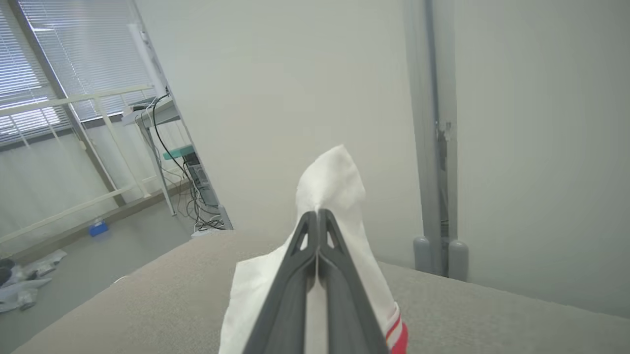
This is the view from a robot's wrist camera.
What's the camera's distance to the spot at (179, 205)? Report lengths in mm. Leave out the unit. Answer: 2201
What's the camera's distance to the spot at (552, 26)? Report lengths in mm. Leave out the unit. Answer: 297
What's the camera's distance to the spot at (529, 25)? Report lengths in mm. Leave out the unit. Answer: 312
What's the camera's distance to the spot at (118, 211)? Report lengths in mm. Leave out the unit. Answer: 2125
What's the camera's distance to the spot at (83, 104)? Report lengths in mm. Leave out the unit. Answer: 1960
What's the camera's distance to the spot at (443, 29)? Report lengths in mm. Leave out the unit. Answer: 380
